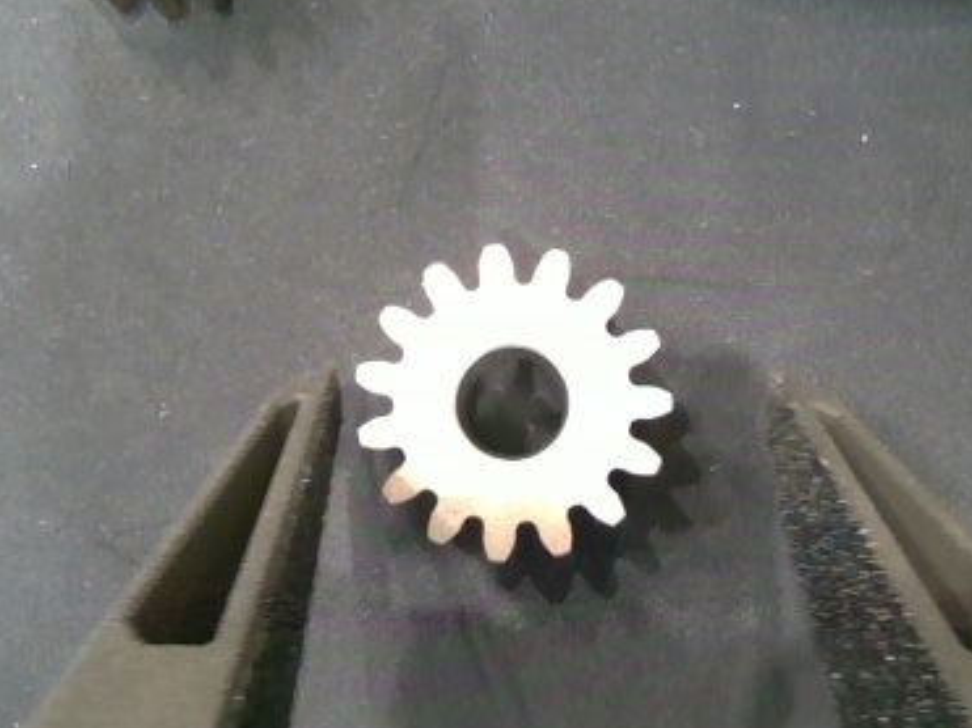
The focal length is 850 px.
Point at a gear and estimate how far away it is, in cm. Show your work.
Position in the image: (512, 488)
Edges: (425, 491), (622, 294)
Span in pixels = √((622 − 425)² + (491 − 294)²) = 279 px
True span ≈ 3.7 cm
Depth = focal length × true span ÷ span in pixels = 850 × 3.7 ÷ 279 = 11.3 cm
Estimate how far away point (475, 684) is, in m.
0.140
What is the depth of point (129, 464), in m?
0.142
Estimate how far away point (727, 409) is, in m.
0.138
